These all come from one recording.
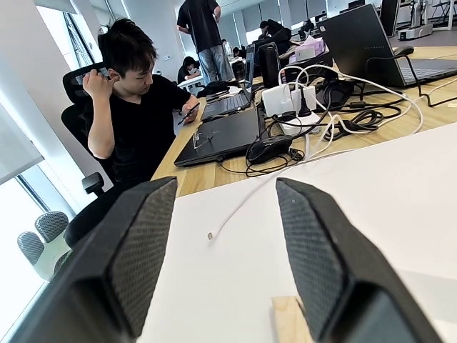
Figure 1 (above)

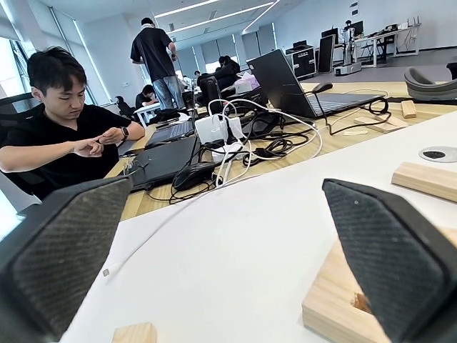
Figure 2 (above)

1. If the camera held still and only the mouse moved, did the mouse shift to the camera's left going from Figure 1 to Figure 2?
yes
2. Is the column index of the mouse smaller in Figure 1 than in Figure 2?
no
